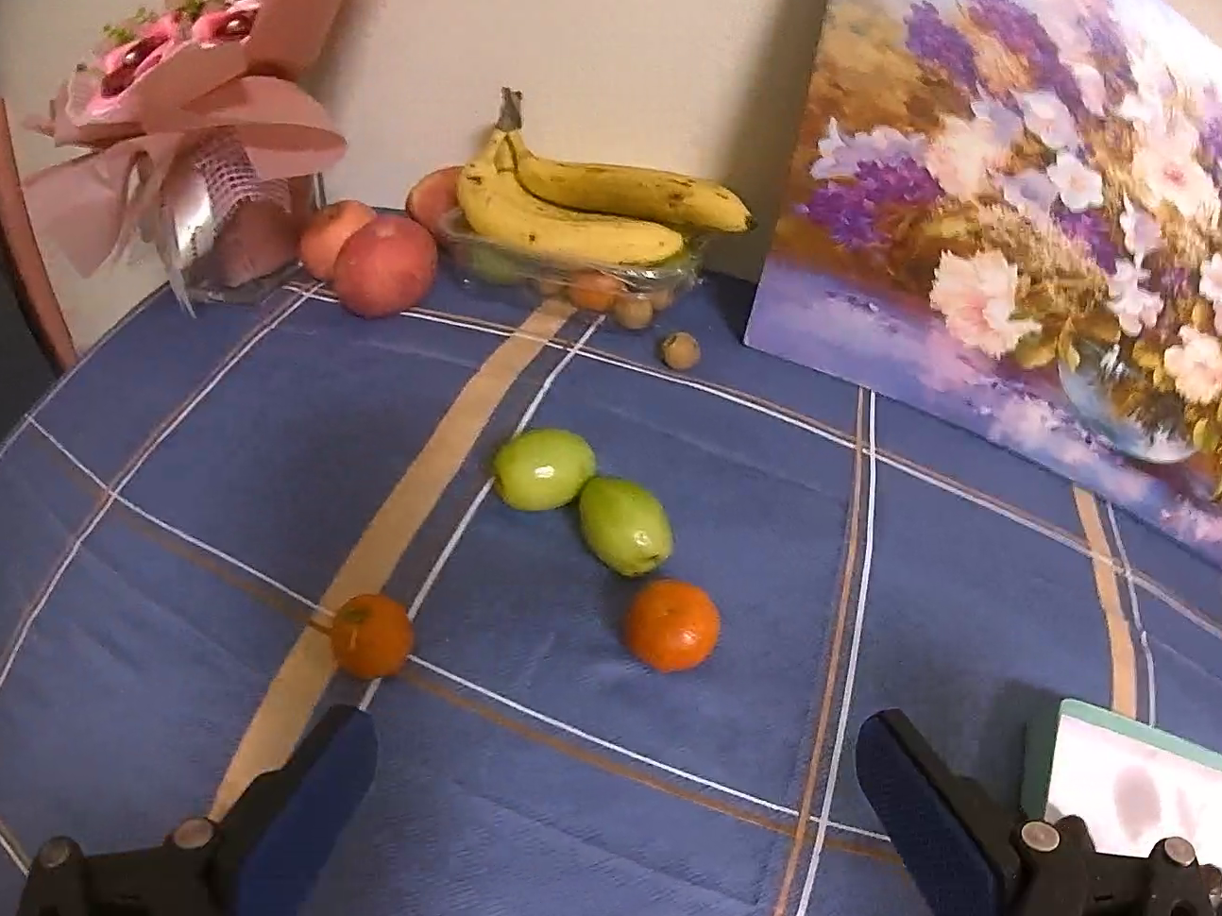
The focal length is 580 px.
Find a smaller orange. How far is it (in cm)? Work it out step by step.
Location: (671, 627)
Endpoints: (631, 605), (714, 646)
Size in pixels = √((714 - 631)² + (646 - 605)²) = 93 px
Physical size ≈ 3.9 cm
Distance from the camera = focal length × physical size / size in pixels = 580 × 3.9 / 93 = 24.3 cm
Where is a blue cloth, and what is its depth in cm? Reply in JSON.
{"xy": [592, 883], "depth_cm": 19.7}
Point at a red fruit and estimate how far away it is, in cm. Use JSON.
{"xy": [382, 269], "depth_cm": 34.9}
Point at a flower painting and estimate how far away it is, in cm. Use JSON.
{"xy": [1054, 227], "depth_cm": 25.5}
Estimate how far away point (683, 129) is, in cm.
36.3
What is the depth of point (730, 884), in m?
0.199
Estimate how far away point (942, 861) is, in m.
0.069
